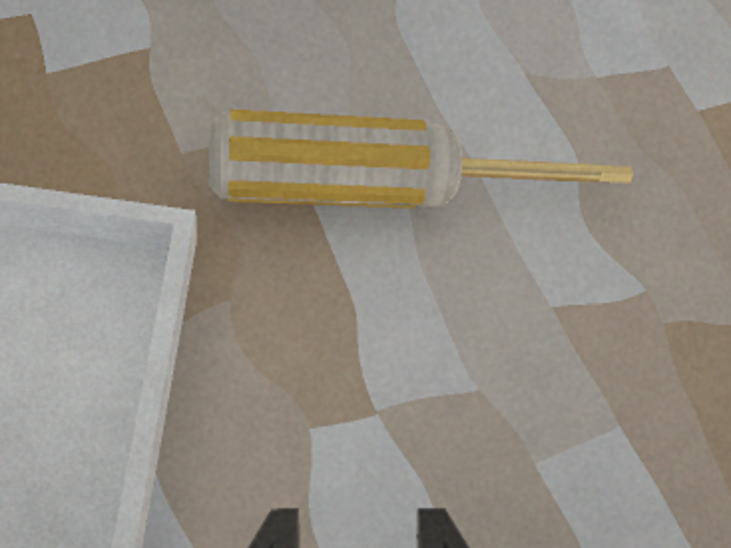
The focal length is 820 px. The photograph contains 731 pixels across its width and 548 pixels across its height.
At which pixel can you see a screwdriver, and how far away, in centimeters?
(359, 162), 21.3 centimeters

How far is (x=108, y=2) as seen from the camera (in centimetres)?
24.8

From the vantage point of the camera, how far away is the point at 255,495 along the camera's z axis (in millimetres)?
194

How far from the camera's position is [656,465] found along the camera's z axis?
215 millimetres

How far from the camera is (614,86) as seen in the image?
0.880ft

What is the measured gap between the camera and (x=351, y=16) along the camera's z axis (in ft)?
0.86
